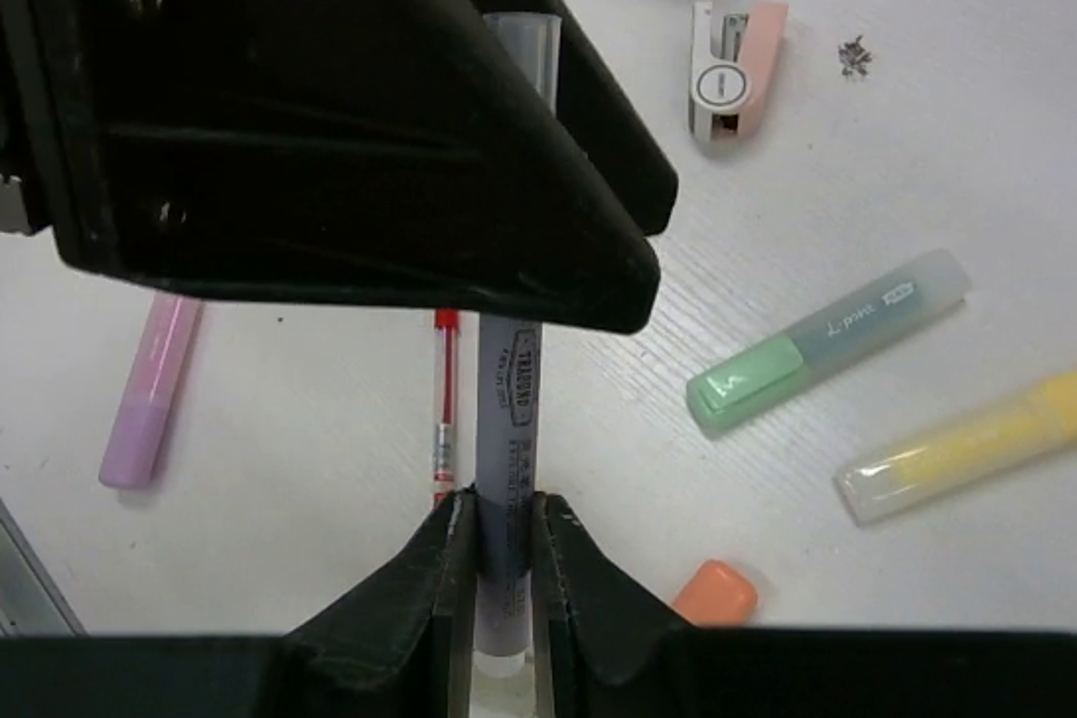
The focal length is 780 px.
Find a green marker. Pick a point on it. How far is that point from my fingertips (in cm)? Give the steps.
Where the fingertips would meet: pixel (502, 510), depth ≈ 14.9 cm
Green marker: pixel (910, 296), depth ≈ 30.4 cm
Ahead = object depth - fingertip depth = 30.4 - 14.9 = 15.5 cm
Right of the fingertips ≈ 16.1 cm
Down from the fingertips ≈ -6.2 cm
Straight-line distance = √(ahead² + right² + down²) = √(15.5² + 16.1² + (-6.2)²) = 23.2 cm
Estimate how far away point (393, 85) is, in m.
0.10
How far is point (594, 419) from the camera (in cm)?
33.2
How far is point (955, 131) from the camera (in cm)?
33.2
